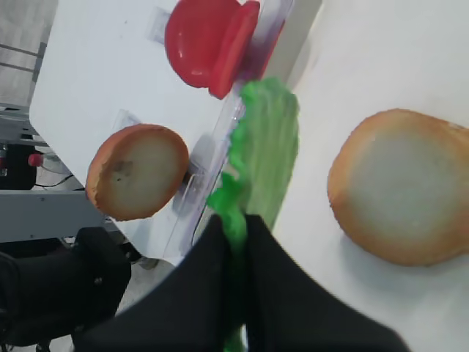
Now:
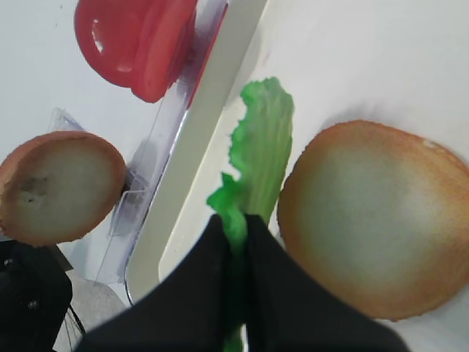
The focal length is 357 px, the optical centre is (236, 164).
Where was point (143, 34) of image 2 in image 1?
[221, 44]
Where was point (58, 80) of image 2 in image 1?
[123, 86]
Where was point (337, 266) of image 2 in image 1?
[378, 226]
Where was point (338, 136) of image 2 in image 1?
[379, 122]
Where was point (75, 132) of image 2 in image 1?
[152, 125]
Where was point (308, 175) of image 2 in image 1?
[354, 154]
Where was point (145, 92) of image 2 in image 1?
[218, 90]
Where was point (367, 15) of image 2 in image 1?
[401, 27]
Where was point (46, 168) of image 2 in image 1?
[132, 153]
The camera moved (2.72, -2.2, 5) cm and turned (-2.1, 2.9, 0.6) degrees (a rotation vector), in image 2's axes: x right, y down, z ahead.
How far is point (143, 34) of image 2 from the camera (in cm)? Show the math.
In image 1: (221, 44)
Lens distortion: small
With the camera's turn undone = (221, 44) rotated by (2.1, -2.9, -0.6) degrees = (201, 29)
Disparity in x = 201 - 143 = 58 px
Pixels from centre = 201 - 236 = -35 px
Depth = (focal length × move right - pixels from centre × move ahead) / disparity = (357 × 2.72 - (-35) × 5) / 58 = (971.04 - (-175)) / 58 = 1146.04 / 58 = 19.8 cm
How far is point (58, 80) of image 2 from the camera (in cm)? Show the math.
In image 1: (123, 86)
Lens distortion: small
With the camera's turn undone = (123, 86) rotated by (2.1, -2.9, -0.6) degrees = (101, 72)
Disparity in x = 101 - 58 = 43 px
Pixels from centre = 101 - 236 = -135 px
Depth = (focal length × move right - pixels from centre × move ahead) / disparity = (357 × 2.72 - (-135) × 5) / 43 = (971.04 - (-675)) / 43 = 1646.04 / 43 = 38.3 cm
